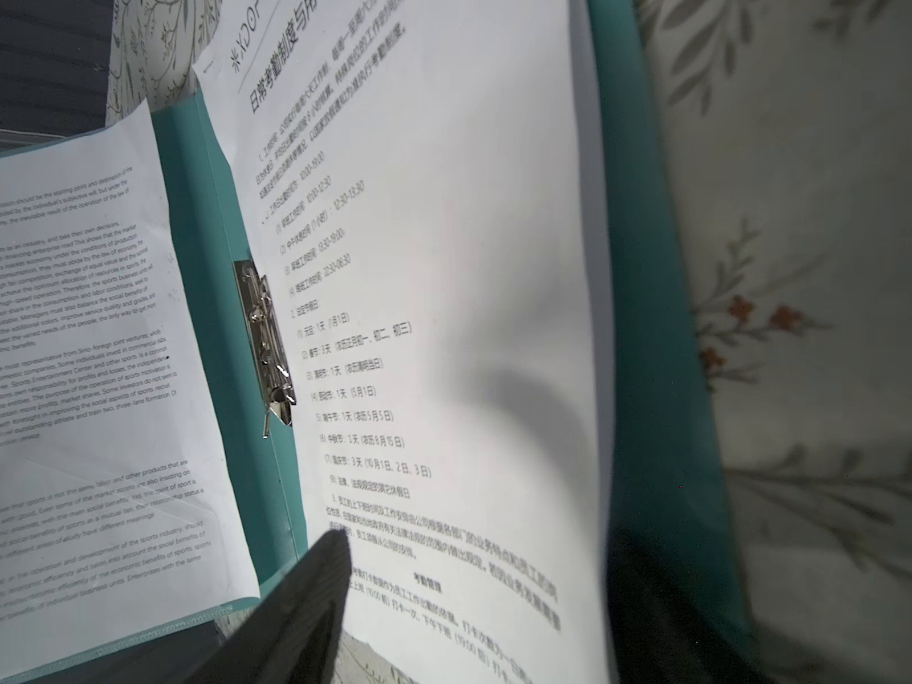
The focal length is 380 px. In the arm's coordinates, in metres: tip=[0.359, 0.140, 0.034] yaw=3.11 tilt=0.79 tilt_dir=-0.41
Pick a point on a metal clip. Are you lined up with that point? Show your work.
Metal clip: at (277, 390)
Going straight down, the gripper lands at: (520, 512)
Error right in the image ≈ -0.174 m
Error up in the image ≈ -0.007 m (measured parallel to the ground, though from here the point appears above the landing spot)
Image right, in the arm's axes = (cos(yaw), sin(yaw)) = (cos(3.11), sin(3.11)) = (-1.000, 0.032)
Image up, in the arm's axes = (-sin(yaw), cos(yaw)) = (-0.032, -1.000)
Move = error right × image right + error up × image up = -0.174 × (-1.000, 0.032) + (-0.007) × (-0.032, -1.000) = (0.174, 0.001) m
Goal = tip + move = (0.359, 0.140) + (0.174, 0.001) = (0.533, 0.141) m
Distance to move = √(0.174² + 0.001²) = 0.174 m
Lined up (within 0.02 m)? 0.174 ≥ 0.02, so no
